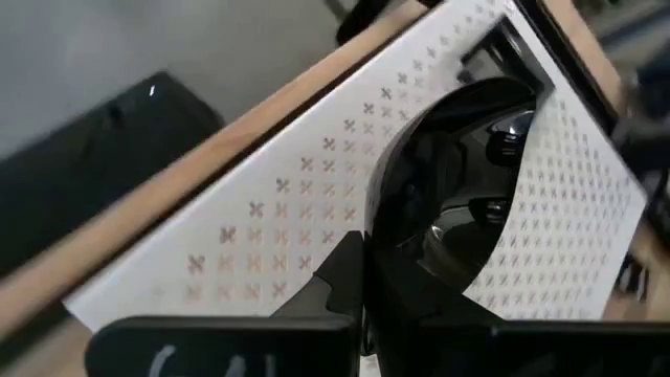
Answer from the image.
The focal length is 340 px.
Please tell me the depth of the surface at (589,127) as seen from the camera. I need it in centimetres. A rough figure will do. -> 25 cm
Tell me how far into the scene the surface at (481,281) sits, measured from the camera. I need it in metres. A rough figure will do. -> 0.18 m
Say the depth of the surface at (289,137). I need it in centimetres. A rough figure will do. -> 15 cm
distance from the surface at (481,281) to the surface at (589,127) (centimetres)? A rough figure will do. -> 16 cm
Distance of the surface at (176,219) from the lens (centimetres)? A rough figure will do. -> 13 cm
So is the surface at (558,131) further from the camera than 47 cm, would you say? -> No
